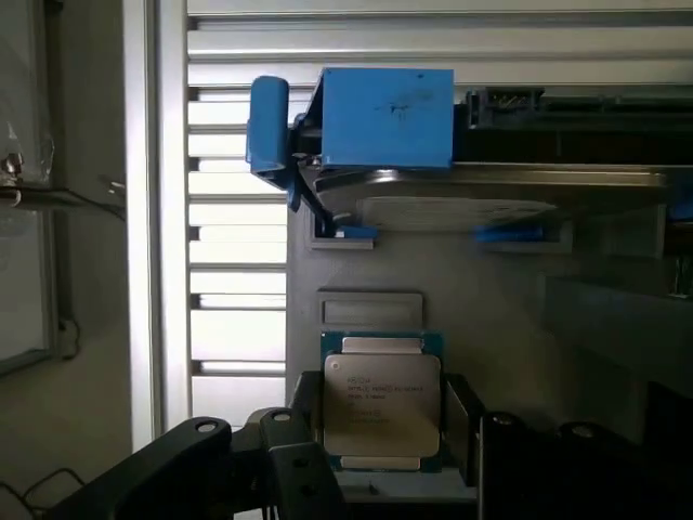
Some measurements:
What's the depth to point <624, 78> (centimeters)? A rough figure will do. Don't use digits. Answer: twenty-four centimetres
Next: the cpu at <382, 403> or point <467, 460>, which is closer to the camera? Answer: point <467, 460>
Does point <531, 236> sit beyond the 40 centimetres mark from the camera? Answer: no
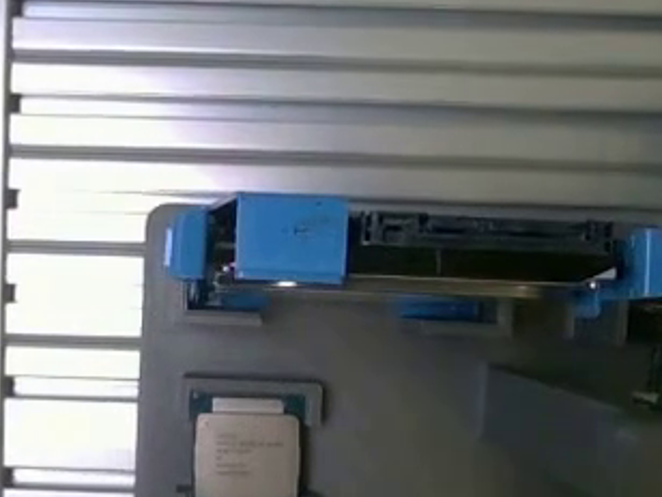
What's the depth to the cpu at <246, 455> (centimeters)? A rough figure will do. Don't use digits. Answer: thirty-four centimetres
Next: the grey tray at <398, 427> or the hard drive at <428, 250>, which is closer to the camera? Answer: the hard drive
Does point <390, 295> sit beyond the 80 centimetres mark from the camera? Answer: no
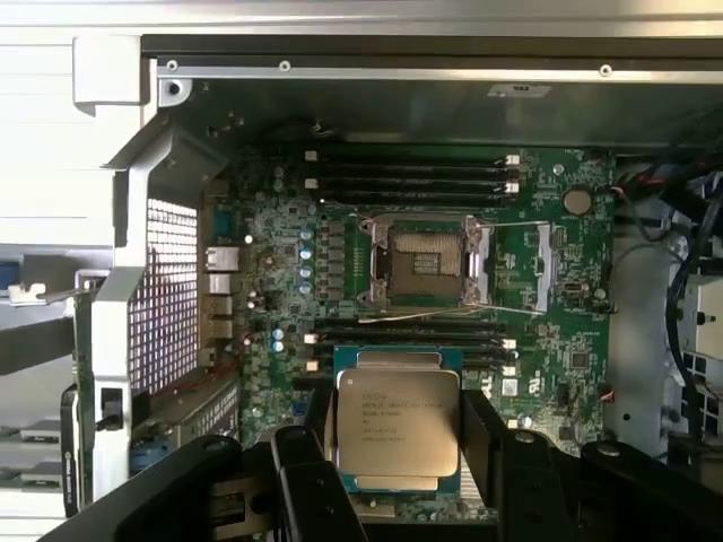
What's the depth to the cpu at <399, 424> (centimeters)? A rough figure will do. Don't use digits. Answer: thirteen centimetres
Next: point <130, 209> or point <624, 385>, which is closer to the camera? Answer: point <130, 209>
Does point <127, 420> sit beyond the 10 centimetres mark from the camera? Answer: yes
